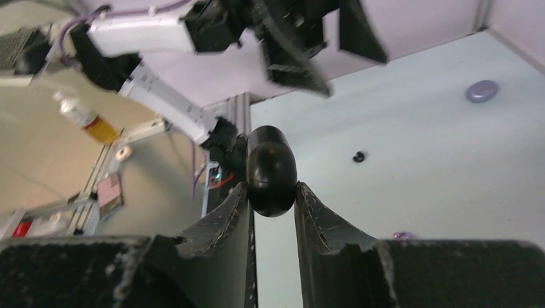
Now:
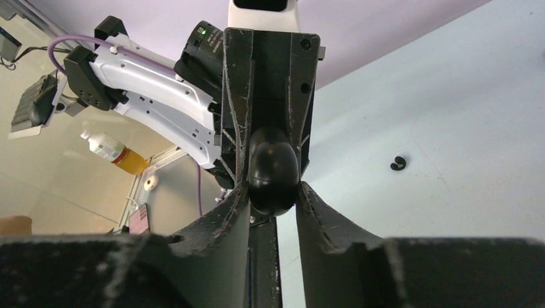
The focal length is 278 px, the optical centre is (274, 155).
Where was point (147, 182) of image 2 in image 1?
[120, 152]
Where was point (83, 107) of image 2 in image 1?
[64, 67]
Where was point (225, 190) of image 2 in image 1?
[206, 164]
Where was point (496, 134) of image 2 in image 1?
[429, 143]
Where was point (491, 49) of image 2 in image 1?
[433, 81]
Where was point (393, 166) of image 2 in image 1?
[354, 158]
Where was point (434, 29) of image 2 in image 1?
[394, 58]
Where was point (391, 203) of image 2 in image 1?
[351, 186]
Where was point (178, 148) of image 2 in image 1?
[155, 124]
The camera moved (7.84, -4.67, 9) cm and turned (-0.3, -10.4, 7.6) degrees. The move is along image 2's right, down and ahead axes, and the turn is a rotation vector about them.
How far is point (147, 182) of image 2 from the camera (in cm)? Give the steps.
In image 1: (120, 152)
Lens distortion: small
With the camera's turn undone = (120, 152) rotated by (0.3, 10.4, -7.6) degrees = (181, 166)
Shift in x = 181 − 147 = 34 px
Pixels from centre = 181 − 274 = -93 px
Depth = (focal length × move right − pixels from centre × move ahead) / shift = (278 × 7.84 − (-93) × 9) / 34 = (2179.52 − (-837)) / 34 = 3016.52 / 34 = 88.7 cm
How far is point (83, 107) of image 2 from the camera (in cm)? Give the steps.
In image 1: (64, 67)
Lens distortion: small
With the camera's turn undone = (64, 67) rotated by (0.3, 10.4, -7.6) degrees = (126, 98)
Shift in x = 126 − 83 = 43 px
Pixels from centre = 126 − 274 = -148 px
Depth = (focal length × move right − pixels from centre × move ahead) / shift = (278 × 7.84 − (-148) × 9) / 43 = (2179.52 − (-1332)) / 43 = 3511.52 / 43 = 81.7 cm
